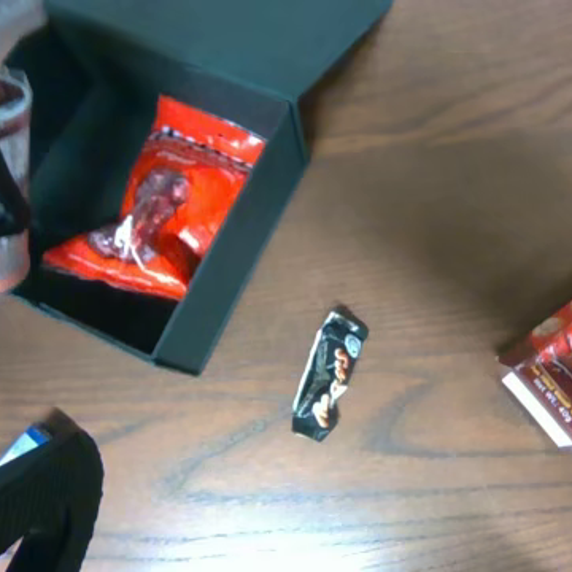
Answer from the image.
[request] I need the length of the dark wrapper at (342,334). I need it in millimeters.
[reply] about 85 millimeters
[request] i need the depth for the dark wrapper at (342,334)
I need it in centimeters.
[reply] about 34.6 centimeters
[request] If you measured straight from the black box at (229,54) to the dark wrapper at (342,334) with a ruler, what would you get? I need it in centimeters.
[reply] about 20.4 centimeters
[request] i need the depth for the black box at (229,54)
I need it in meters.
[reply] about 0.348 meters
